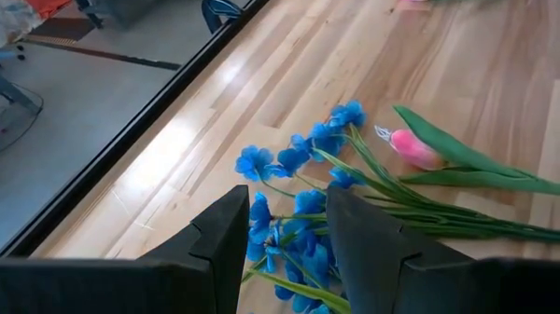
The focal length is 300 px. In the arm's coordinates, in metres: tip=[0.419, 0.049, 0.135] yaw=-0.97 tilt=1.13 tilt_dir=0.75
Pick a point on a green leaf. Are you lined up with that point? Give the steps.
Green leaf: at (327, 295)
Where the gripper would land if lowered straight down: (335, 297)
Gap right in the picture ≈ -0.005 m
Gap up in the picture ≈ 0.001 m
Picture right, in the arm's axes = (cos(yaw), sin(yaw)) = (cos(-0.97), sin(-0.97)) = (0.565, -0.825)
Picture up, in the arm's axes = (-sin(yaw), cos(yaw)) = (0.825, 0.565)
Move = gap right × picture right + gap up × picture up = -0.005 × (0.565, -0.825) + 0.001 × (0.825, 0.565) = (-0.002, 0.005) m
Target = tip + move = (0.419, 0.049) + (-0.002, 0.005) = (0.417, 0.054) m
Length of the move = √((-0.002)² + 0.005²) = 0.005 m
Lined up (within 0.02 m)? 0.005 < 0.02, so yes
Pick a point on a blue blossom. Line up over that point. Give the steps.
Blue blossom: at (254, 160)
Where the gripper would land if lowered straight down: (335, 297)
Gap right in the picture ≈ -0.057 m
Gap up in the picture ≈ 0.127 m
Picture right, in the arm's axes = (cos(yaw), sin(yaw)) = (cos(-0.97), sin(-0.97)) = (0.565, -0.825)
Picture up, in the arm's axes = (-sin(yaw), cos(yaw)) = (0.825, 0.565)
Move = gap right × picture right + gap up × picture up = -0.057 × (0.565, -0.825) + 0.127 × (0.825, 0.565) = (0.073, 0.119) m
Target = tip + move = (0.419, 0.049) + (0.073, 0.119) = (0.492, 0.168) m
Length of the move = √(0.073² + 0.119²) = 0.140 m
Already lined up (within 0.02 m)? 0.140 ≥ 0.02, so no
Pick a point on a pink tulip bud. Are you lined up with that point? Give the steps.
Pink tulip bud: at (415, 152)
Where the gripper would land if lowered straight down: (335, 297)
Gap right in the picture ≈ 0.080 m
Gap up in the picture ≈ 0.103 m
Picture right, in the arm's axes = (cos(yaw), sin(yaw)) = (cos(-0.97), sin(-0.97)) = (0.565, -0.825)
Picture up, in the arm's axes = (-sin(yaw), cos(yaw)) = (0.825, 0.565)
Move = gap right × picture right + gap up × picture up = 0.080 × (0.565, -0.825) + 0.103 × (0.825, 0.565) = (0.130, -0.008) m
Target = tip + move = (0.419, 0.049) + (0.130, -0.008) = (0.549, 0.041) m
Length of the move = √(0.130² + (-0.008)²) = 0.130 m
Lined up (within 0.02 m)? 0.130 ≥ 0.02, so no
